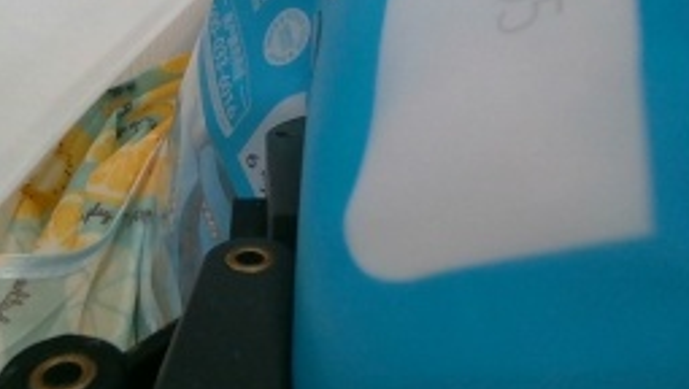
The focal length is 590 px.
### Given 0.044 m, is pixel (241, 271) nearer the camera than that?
No

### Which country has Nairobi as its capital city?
Kenya

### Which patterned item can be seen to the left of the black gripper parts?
A crinkled item with a yellow and pale green print is to the left of the black parts.

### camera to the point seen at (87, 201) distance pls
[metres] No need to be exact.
0.20

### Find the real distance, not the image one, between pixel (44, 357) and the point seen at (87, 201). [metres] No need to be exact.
0.15

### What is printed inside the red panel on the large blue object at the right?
The panel on the large blue object is white or pale grey, not red, and it has a faint grey marking near the top.

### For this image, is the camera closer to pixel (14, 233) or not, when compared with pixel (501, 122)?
No

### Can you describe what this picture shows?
It is a blurry close-up of a large blue object with a pale panel, with black gripper parts with brass-coloured rings, a blue printed package and a crinkled yellow and pale green item to its left.

